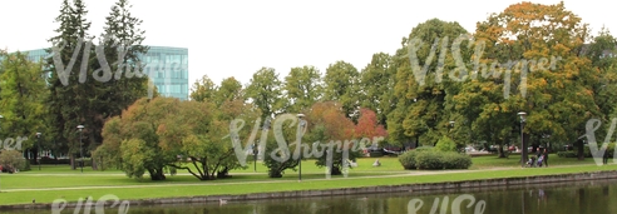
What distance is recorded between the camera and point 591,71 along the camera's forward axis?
53.5 metres

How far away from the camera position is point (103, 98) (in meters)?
61.4

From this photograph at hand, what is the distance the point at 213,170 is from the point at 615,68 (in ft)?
121

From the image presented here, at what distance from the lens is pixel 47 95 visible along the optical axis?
210 ft

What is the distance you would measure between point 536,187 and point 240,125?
16812mm

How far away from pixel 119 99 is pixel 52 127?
794 cm

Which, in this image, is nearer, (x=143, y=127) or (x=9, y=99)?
(x=143, y=127)

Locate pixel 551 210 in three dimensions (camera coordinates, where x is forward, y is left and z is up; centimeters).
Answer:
(2690, -887, -381)

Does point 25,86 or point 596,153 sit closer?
point 596,153

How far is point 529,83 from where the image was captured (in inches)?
1955

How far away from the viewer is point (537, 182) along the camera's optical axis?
39.9 meters

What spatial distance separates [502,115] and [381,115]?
2554cm

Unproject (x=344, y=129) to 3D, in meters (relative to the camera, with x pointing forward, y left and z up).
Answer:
(44.45, -2.19, -1.39)

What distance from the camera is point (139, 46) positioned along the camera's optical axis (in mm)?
67249

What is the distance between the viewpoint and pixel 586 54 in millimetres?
56559

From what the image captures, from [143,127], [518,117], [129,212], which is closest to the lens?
[129,212]

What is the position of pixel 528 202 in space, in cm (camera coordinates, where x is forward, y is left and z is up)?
(3031, -908, -393)

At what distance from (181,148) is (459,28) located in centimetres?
3184

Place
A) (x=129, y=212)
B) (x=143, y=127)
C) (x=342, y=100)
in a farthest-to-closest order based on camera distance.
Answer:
(x=342, y=100)
(x=143, y=127)
(x=129, y=212)

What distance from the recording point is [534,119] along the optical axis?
49740 mm

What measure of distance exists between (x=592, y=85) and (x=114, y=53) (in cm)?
4001

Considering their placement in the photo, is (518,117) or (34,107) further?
(34,107)

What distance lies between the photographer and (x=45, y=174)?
52.5 meters
